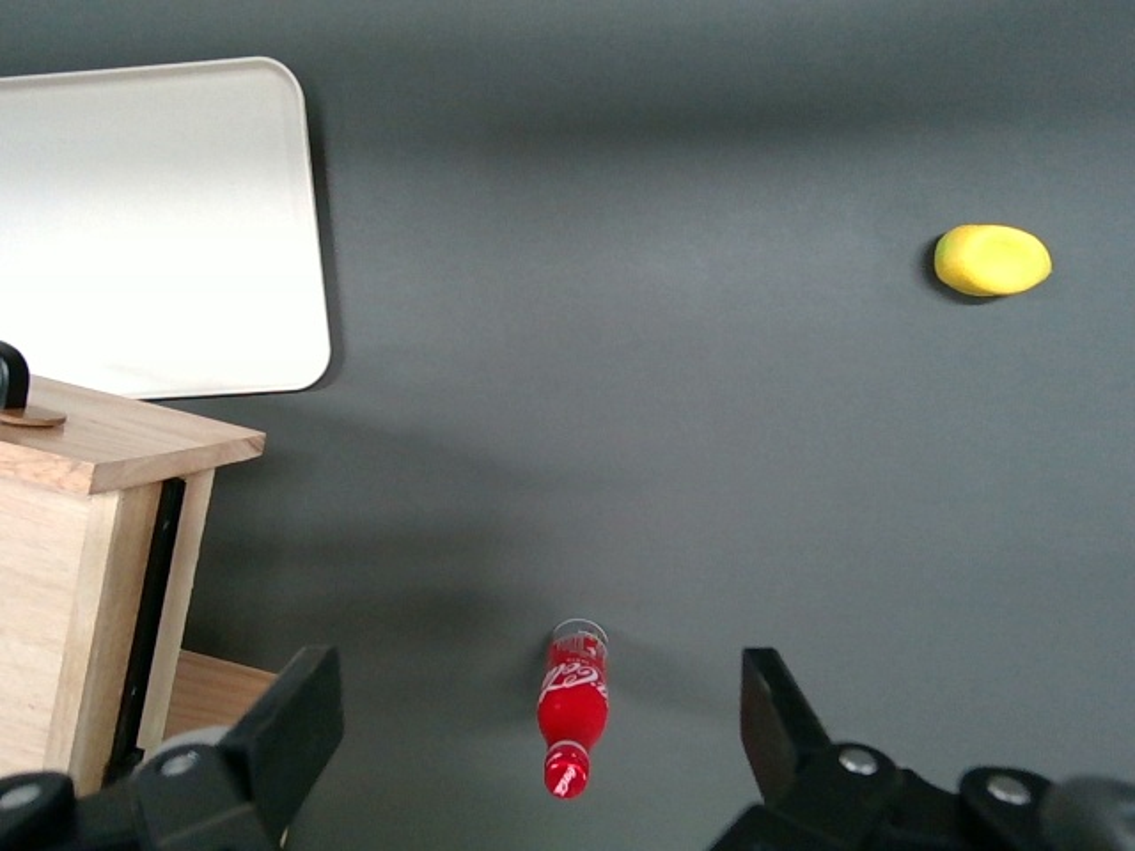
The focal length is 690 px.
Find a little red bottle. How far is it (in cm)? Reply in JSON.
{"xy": [573, 692], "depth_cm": 49.5}
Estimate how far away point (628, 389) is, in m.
0.579
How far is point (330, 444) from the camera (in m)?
0.595
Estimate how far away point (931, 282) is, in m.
0.558
